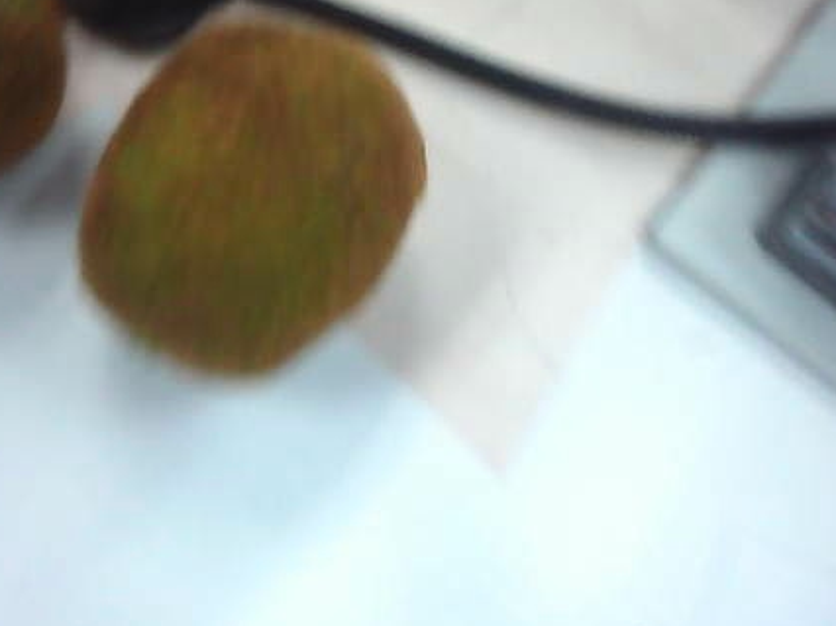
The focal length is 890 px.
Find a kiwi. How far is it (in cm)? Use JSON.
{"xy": [256, 189], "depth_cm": 14.6}
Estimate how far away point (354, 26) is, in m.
0.205
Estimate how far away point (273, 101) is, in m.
0.150
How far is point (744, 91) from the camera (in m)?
0.216
